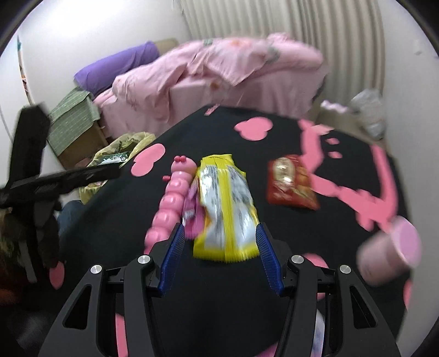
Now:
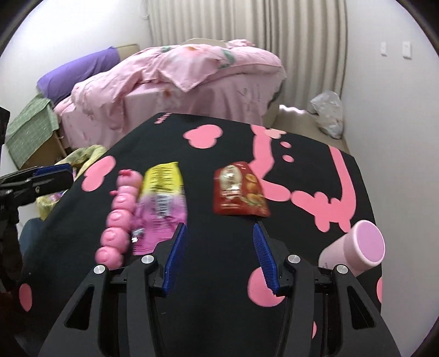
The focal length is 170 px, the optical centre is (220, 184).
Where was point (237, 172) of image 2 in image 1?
[290, 164]
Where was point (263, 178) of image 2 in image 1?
[314, 172]
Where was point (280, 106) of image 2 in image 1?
[322, 104]
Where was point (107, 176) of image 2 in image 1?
[157, 163]
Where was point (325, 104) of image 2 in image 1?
[366, 102]
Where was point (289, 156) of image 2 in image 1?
[338, 152]
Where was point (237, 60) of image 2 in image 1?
[282, 55]
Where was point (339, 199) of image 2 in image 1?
[379, 198]
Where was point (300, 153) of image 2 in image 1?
[346, 151]
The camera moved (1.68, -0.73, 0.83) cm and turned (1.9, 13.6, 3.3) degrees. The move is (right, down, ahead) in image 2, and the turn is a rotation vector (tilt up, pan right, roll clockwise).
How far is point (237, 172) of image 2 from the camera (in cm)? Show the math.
Same point in image 1: (290, 164)
Lens distortion: too large to triangulate
Depth by eye ≈ 22.3 cm
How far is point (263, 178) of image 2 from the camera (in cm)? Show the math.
Same point in image 1: (314, 172)
Lens distortion: too large to triangulate
Depth by eye ≈ 25.0 cm
